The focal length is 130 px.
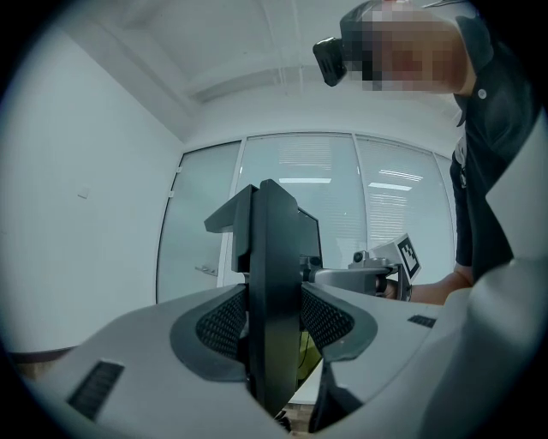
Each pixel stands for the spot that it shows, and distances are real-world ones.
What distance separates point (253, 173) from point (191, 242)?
87.2 cm

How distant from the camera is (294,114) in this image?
1161 mm

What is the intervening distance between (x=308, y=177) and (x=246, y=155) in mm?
645

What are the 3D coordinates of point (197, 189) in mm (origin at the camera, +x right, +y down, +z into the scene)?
(-809, -331, 1225)

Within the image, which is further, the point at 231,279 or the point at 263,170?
the point at 263,170

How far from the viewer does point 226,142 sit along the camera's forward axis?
1250 millimetres

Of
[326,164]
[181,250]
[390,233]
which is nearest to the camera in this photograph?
[390,233]

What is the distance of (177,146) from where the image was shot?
1310mm

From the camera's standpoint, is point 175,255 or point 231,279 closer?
point 231,279

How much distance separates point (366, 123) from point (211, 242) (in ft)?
6.29

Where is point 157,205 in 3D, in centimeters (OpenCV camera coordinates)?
(-132.3, -17.2, 116.3)

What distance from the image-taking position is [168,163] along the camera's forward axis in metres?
1.23

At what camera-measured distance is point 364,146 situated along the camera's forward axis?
0.95 meters

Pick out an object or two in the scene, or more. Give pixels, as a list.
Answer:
- grey housing (129, 352)
- glass wall (385, 215)

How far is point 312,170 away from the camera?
3.319 feet

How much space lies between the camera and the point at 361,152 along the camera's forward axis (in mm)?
947

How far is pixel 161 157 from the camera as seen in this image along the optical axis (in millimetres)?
1127

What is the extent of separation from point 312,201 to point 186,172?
145.3 centimetres
